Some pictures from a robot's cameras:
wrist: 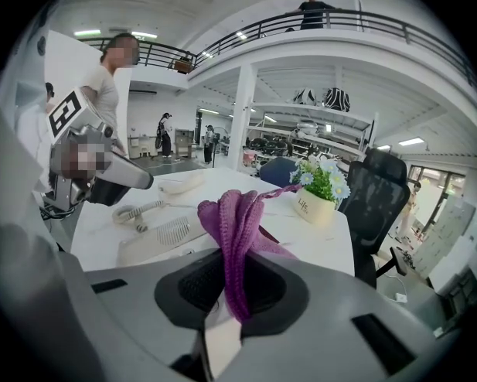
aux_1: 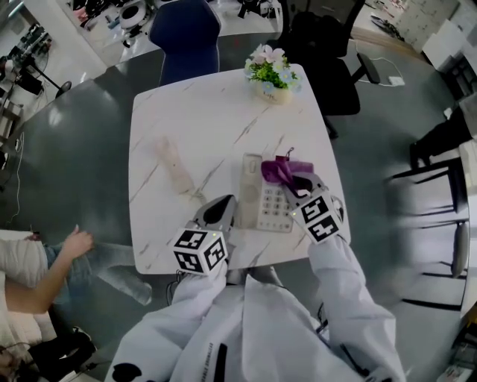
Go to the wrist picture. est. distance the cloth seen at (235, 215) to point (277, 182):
1.08 meters
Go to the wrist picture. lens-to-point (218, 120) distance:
4.75 meters
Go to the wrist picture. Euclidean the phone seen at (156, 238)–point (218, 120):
5.69 meters
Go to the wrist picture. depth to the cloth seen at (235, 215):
0.10 meters
